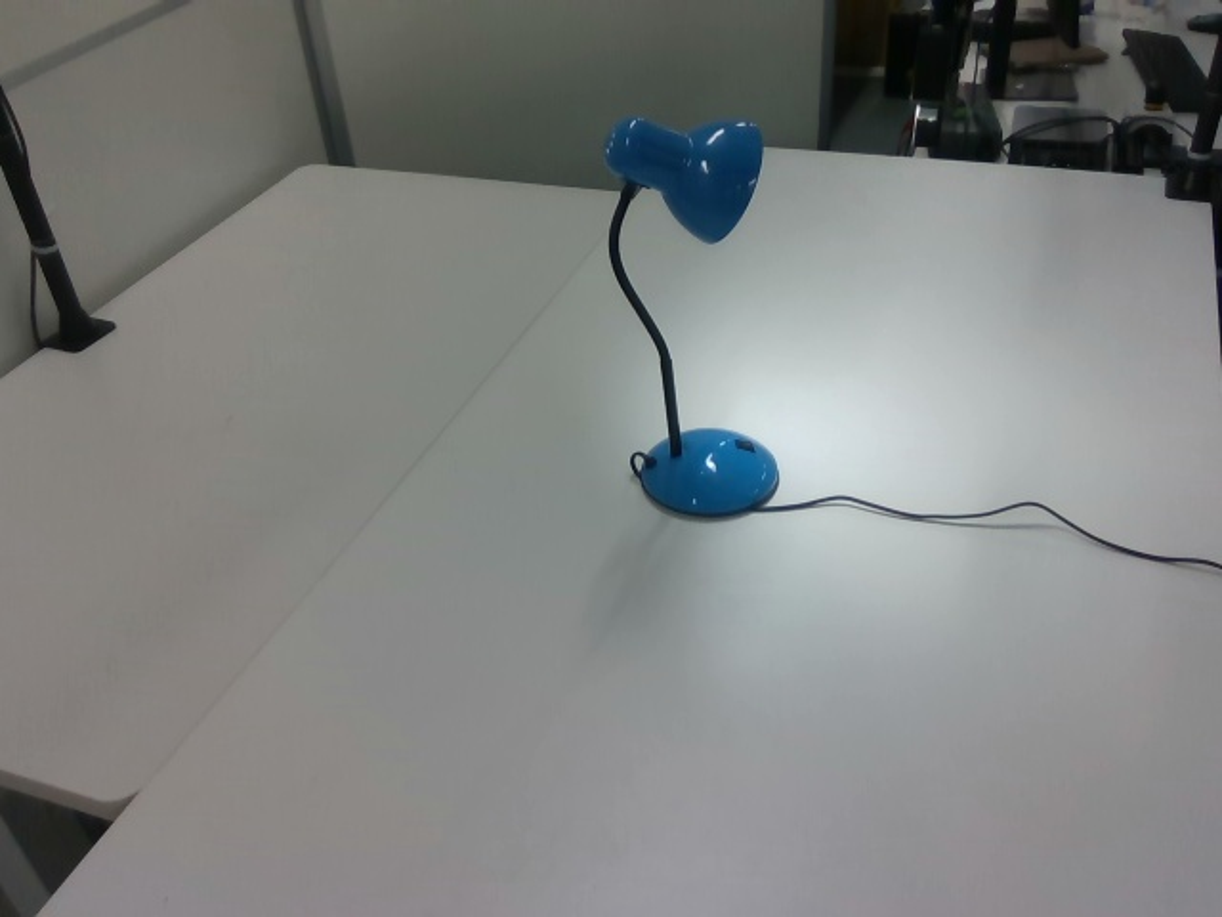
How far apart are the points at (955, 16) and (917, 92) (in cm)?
6.7
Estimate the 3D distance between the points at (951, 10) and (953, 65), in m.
0.044
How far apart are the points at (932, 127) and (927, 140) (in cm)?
1.2
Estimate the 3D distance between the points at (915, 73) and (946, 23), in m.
0.049
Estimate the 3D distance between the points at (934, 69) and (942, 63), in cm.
0.7
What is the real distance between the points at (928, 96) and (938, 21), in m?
0.061
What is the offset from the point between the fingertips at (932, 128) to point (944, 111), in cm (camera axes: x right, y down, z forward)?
1.9, -2.4, 3.1
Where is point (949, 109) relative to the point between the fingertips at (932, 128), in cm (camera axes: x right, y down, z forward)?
2.3, -2.5, 2.8
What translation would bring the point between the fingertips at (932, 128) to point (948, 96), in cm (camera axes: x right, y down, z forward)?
2.0, -3.6, 2.2
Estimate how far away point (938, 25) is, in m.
0.946
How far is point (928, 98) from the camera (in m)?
0.946
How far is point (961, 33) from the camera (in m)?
0.961
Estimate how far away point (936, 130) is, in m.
0.982
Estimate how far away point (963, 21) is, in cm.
98.2
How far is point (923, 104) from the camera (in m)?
0.953
